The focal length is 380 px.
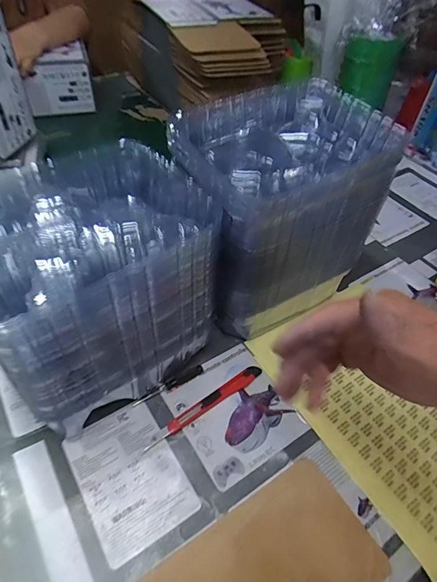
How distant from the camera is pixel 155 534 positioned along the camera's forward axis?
33.4 centimetres

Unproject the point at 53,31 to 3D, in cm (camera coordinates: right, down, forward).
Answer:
(-37.1, -58.3, 84.8)

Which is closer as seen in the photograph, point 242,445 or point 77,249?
point 77,249

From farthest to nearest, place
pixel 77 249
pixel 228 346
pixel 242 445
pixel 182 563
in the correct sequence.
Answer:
pixel 228 346 → pixel 242 445 → pixel 182 563 → pixel 77 249

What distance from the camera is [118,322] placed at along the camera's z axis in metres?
0.299

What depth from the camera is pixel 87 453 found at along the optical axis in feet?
1.239

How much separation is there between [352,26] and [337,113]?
0.420 metres

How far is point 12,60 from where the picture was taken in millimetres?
556

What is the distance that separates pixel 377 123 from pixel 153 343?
0.325 metres

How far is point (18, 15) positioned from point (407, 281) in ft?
3.835

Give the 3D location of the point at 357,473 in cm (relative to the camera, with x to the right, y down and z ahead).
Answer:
(13.9, 18.2, 37.6)

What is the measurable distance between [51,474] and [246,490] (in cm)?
18.8

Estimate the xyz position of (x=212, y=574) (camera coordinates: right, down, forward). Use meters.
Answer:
(-0.005, 0.238, 0.317)

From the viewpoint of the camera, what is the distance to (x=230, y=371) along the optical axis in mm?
447

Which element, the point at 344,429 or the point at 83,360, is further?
the point at 344,429

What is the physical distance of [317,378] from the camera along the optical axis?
297 mm

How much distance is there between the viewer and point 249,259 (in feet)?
1.178

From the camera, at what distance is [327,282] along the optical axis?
480mm

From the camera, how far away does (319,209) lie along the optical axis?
0.350 meters

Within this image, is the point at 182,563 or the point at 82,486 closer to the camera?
the point at 182,563

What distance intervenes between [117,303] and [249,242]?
132 mm

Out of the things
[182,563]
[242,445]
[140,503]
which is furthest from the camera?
[242,445]

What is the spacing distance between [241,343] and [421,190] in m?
0.521
